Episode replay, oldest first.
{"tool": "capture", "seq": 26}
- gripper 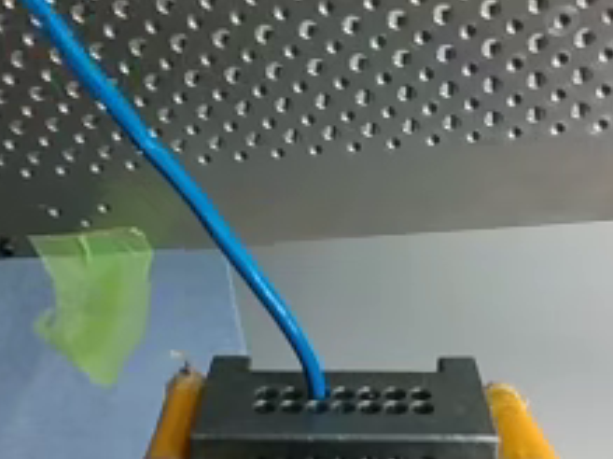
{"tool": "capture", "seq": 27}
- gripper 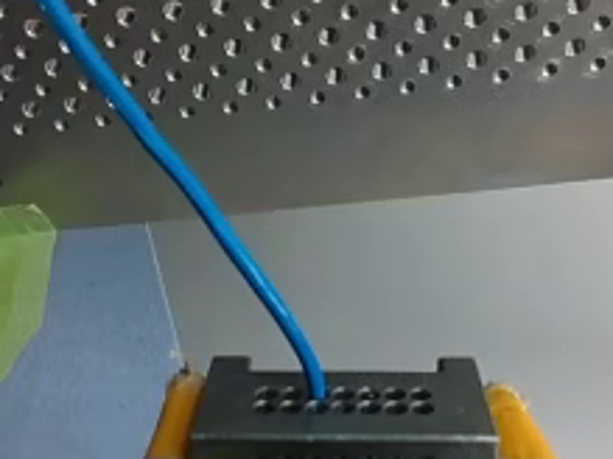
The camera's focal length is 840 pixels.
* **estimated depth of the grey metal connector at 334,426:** 112 millimeters.
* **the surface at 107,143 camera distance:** 407 millimeters.
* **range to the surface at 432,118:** 385 millimeters.
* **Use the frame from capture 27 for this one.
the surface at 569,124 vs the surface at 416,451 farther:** The surface at 569,124.
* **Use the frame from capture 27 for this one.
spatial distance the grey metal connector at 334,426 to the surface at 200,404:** 20 millimeters.
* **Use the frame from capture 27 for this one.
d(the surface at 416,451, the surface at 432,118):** 290 millimeters.
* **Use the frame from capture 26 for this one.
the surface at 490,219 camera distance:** 459 millimeters.
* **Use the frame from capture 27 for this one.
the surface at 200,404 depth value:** 118 millimeters.
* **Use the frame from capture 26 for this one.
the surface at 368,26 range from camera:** 381 millimeters.
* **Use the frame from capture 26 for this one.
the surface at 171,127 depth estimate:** 436 millimeters.
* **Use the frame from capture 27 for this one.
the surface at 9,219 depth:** 449 millimeters.
